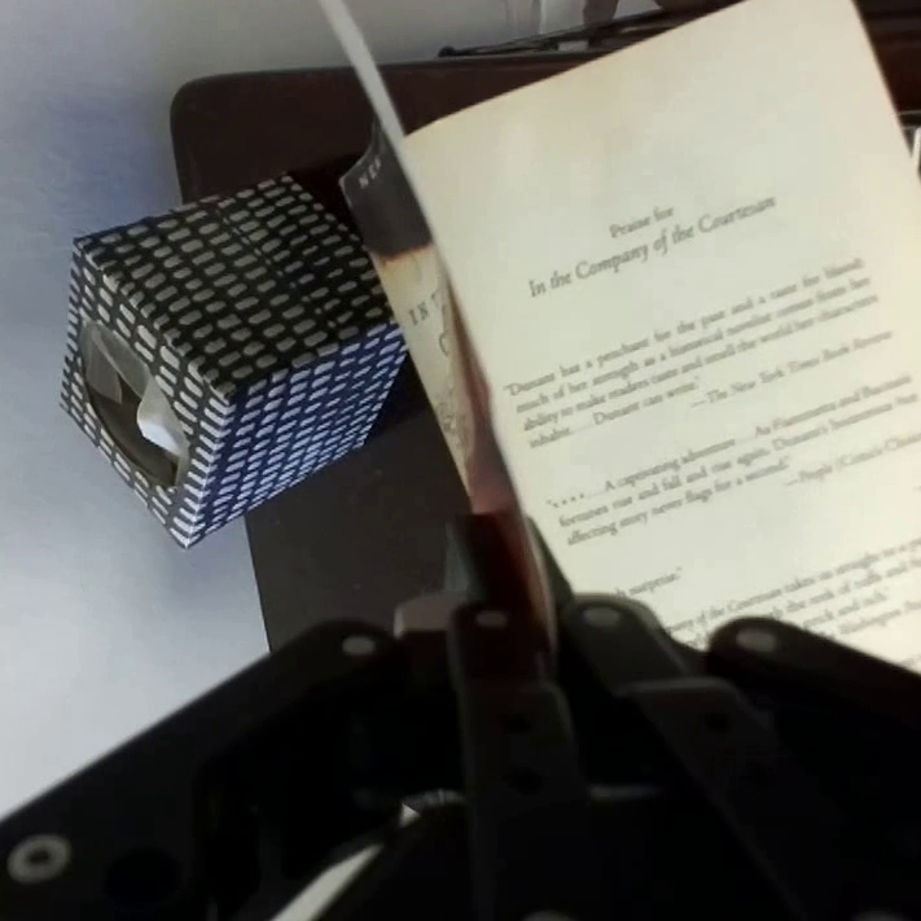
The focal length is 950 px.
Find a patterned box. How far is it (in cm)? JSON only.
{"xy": [237, 349], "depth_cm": 40.7}
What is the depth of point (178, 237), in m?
0.443
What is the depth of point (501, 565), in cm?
14.6
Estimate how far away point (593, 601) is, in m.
0.131
